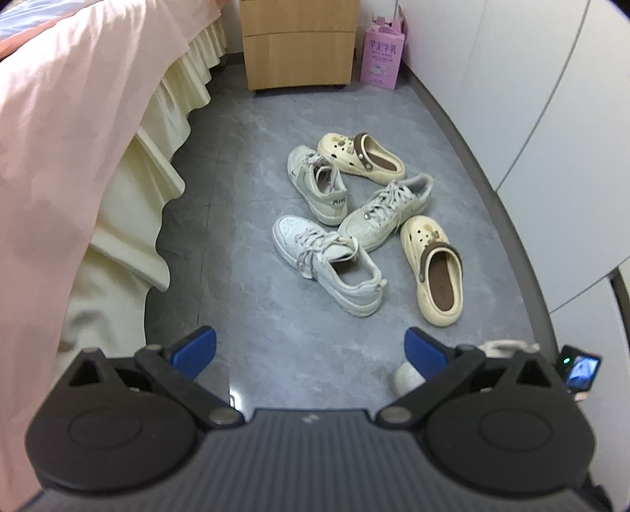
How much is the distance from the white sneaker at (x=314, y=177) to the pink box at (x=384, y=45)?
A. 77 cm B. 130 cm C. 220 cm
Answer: A. 77 cm
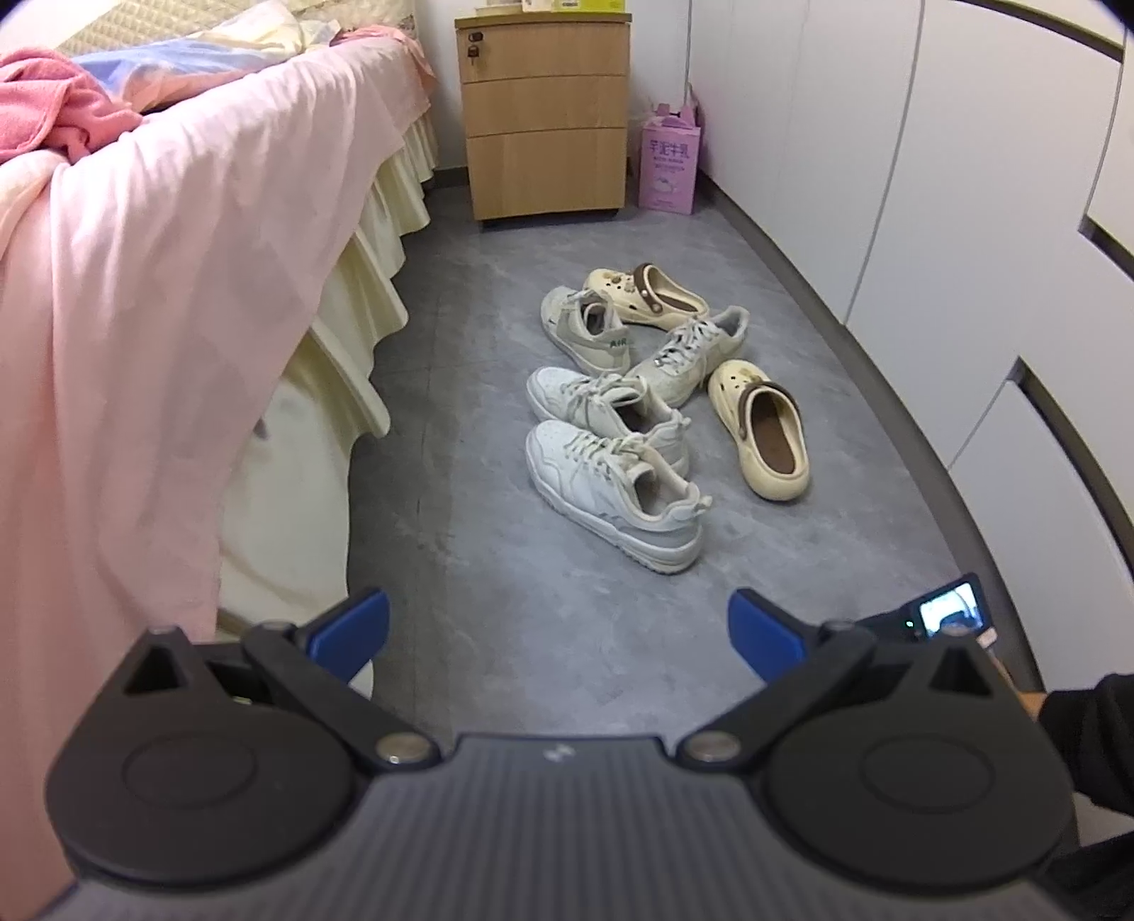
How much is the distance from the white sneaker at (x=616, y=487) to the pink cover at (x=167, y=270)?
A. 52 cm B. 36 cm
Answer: A. 52 cm
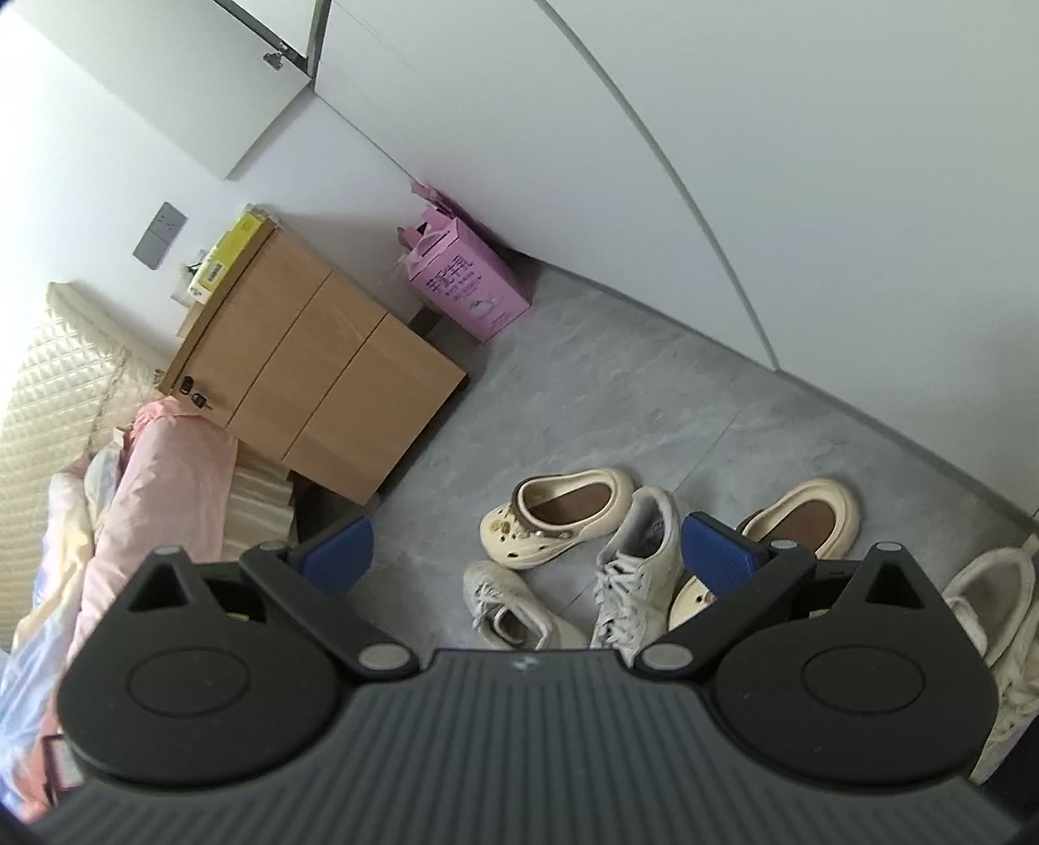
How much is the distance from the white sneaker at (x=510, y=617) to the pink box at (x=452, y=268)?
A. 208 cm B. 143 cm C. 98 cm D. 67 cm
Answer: D. 67 cm
